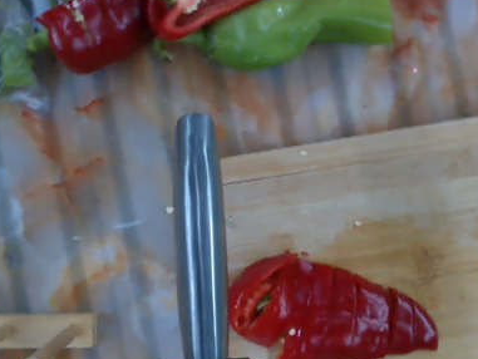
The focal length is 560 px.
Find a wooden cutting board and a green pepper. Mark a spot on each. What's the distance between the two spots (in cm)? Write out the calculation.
Wooden cutting board: at (453, 208), depth ≈ 37.3 cm
Green pepper: at (261, 35), depth ≈ 36.5 cm
Gap in the image plane ≈ 16.8 cm
Depth gap = 37.3 − 36.5 = 0.8 cm
Total distance = √(gap in the image plane² + depth gap²) = √(16.8² + 0.8²) = 16.8 cm
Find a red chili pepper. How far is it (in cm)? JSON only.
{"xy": [99, 30], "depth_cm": 35.3}
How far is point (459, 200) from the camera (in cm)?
37.3
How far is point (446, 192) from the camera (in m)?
0.373
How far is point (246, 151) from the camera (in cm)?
39.1
